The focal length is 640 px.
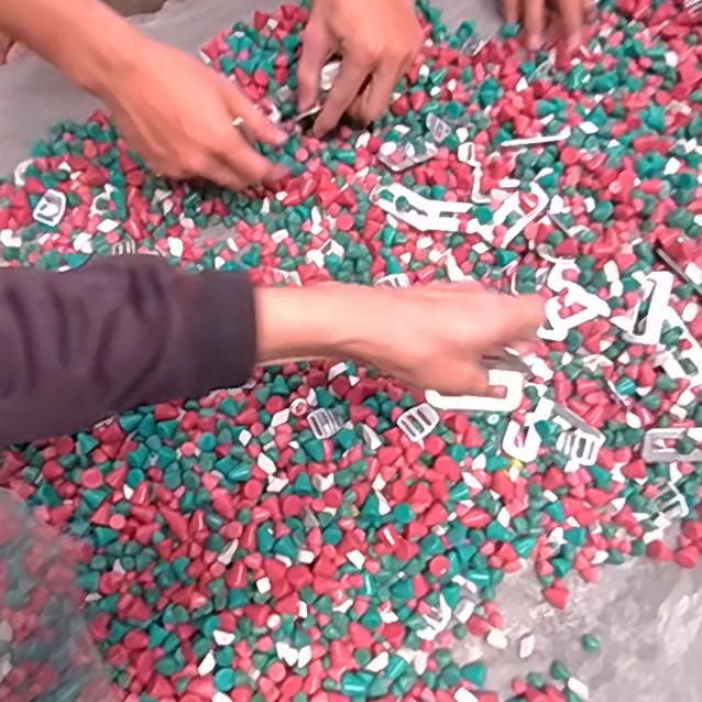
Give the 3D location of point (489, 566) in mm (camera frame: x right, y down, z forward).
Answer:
(100, 156, 462)

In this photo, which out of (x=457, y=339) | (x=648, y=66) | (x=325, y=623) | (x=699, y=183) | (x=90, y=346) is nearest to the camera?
(x=90, y=346)

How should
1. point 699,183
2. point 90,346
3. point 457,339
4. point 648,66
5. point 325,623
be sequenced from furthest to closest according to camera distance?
1. point 648,66
2. point 699,183
3. point 325,623
4. point 457,339
5. point 90,346

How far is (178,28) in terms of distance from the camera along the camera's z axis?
0.578 metres

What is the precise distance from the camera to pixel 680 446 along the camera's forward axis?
460 mm

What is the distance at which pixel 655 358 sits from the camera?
0.472 metres

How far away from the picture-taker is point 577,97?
543mm

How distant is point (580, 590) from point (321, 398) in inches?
9.28

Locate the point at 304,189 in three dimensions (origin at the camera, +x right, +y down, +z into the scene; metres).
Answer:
(-0.039, -0.135, 0.533)

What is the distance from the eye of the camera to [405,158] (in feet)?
1.764

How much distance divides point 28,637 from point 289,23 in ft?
1.766

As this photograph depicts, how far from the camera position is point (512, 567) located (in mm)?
459

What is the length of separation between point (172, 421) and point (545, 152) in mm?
370

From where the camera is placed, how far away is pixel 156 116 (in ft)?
1.395

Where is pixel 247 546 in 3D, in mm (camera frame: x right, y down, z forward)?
(-71, 133, 434)

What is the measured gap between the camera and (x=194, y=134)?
1.409 ft

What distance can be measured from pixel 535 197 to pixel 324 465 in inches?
10.71

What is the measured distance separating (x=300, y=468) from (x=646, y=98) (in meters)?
0.430

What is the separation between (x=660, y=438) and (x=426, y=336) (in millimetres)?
249

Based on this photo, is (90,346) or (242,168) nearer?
(90,346)

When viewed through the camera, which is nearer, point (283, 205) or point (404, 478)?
point (404, 478)

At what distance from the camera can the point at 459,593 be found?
0.460 metres

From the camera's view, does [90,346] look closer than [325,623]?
Yes
